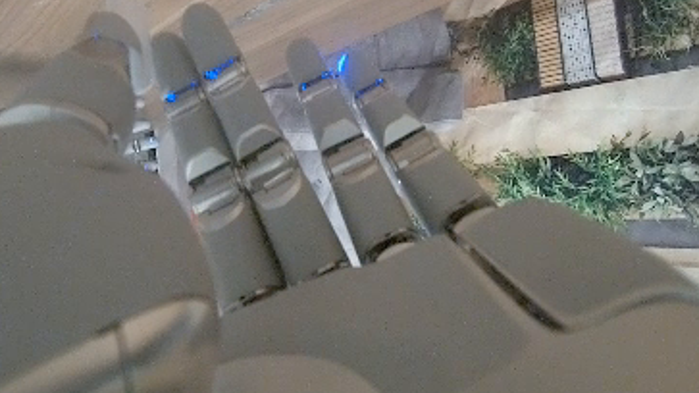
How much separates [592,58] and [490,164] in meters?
0.170

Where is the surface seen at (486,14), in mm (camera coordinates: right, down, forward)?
(188, -235, 605)

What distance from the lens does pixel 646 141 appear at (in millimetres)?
534

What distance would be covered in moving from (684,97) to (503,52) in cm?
20.0

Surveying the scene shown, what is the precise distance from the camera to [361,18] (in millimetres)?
603

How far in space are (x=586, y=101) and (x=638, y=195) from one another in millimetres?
120

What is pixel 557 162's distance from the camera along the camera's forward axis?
58.0 cm

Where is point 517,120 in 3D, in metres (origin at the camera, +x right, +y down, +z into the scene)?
(0.221, -0.096, 0.591)

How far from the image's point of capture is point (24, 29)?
0.391m

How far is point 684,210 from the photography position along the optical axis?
52.7 cm

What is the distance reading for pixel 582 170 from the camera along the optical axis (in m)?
0.569

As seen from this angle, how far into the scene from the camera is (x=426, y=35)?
65.7cm

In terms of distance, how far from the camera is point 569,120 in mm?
564

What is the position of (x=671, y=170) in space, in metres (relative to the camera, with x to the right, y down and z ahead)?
(0.367, -0.030, 0.529)

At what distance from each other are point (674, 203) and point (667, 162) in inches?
1.72

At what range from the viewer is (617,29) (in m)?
0.528
